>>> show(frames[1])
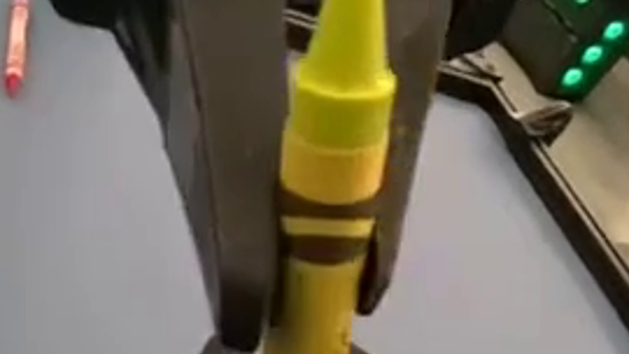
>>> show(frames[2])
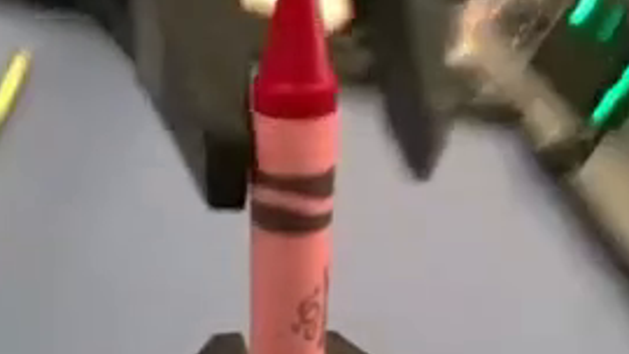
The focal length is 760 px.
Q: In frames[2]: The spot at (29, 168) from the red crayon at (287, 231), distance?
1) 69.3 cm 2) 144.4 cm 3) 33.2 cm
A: 3) 33.2 cm
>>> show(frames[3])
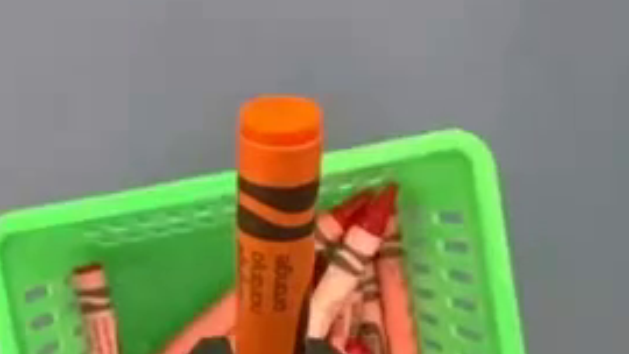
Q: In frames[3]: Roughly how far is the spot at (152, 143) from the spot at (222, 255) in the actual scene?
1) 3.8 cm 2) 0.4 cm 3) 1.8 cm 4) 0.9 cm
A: 1) 3.8 cm
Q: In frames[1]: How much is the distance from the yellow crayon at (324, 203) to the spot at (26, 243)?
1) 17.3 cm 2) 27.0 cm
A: 2) 27.0 cm
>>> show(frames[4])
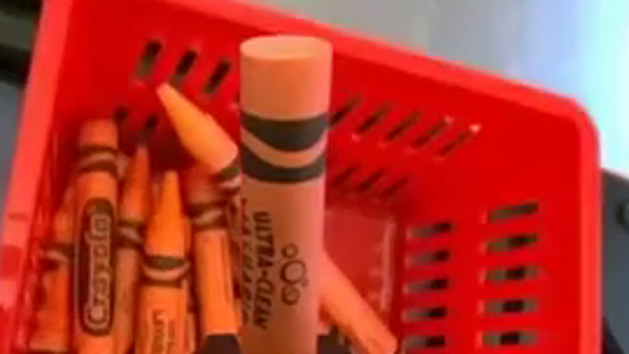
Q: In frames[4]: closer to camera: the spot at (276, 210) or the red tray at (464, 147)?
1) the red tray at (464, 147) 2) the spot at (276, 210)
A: 2) the spot at (276, 210)
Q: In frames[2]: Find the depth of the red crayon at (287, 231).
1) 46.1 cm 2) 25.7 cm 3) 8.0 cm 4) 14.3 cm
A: 3) 8.0 cm
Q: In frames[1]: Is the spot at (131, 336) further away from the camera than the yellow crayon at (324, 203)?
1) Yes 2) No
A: 1) Yes
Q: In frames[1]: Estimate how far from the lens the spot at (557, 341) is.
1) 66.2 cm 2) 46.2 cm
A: 2) 46.2 cm
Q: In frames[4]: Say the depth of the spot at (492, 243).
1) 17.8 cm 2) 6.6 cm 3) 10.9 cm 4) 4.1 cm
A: 1) 17.8 cm
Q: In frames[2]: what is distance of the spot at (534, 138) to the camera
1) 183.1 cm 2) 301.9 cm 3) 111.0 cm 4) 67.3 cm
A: 4) 67.3 cm
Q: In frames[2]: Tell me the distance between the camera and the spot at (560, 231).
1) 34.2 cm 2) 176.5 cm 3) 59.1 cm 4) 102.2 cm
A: 3) 59.1 cm
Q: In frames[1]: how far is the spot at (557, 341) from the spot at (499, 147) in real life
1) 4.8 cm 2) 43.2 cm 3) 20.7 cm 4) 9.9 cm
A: 3) 20.7 cm
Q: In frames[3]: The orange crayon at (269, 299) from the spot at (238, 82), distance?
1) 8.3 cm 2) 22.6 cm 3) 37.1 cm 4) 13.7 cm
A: 4) 13.7 cm
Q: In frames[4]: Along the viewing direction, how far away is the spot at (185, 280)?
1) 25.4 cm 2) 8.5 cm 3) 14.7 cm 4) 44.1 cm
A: 3) 14.7 cm
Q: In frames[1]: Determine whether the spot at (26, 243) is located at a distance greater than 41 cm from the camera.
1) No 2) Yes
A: 1) No
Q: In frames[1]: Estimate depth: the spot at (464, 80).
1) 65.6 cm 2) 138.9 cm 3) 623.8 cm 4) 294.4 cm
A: 1) 65.6 cm
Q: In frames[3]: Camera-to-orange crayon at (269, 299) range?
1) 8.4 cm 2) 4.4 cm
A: 1) 8.4 cm
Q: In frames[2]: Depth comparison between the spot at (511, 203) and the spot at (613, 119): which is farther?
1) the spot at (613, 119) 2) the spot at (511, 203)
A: 1) the spot at (613, 119)
